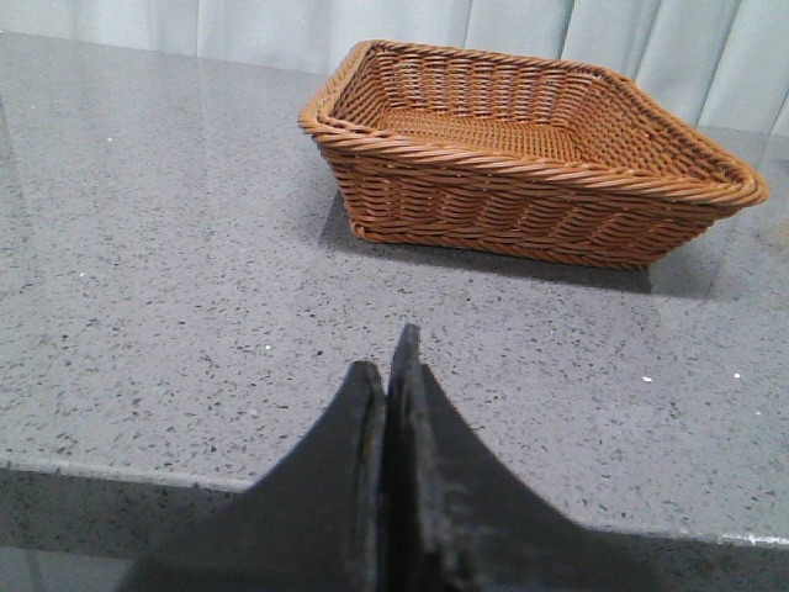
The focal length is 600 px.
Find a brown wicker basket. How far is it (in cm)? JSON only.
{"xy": [502, 154], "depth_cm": 28.7}
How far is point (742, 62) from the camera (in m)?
0.72
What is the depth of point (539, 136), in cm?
54.9
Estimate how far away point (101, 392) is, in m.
0.21
